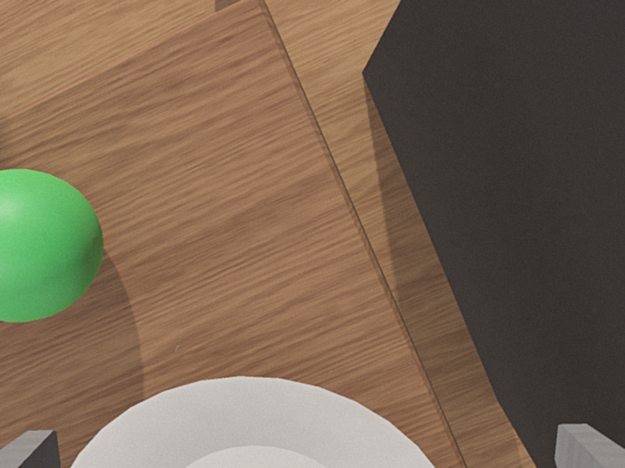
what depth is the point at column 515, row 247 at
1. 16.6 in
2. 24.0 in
1
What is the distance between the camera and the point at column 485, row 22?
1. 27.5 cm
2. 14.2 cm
1
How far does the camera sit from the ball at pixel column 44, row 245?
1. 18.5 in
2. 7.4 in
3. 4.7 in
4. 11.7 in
2
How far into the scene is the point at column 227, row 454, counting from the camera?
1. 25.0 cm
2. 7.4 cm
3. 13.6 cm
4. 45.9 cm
1
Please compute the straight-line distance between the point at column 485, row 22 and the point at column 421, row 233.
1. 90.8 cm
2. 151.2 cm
1
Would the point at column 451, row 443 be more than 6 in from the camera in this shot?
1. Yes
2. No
1
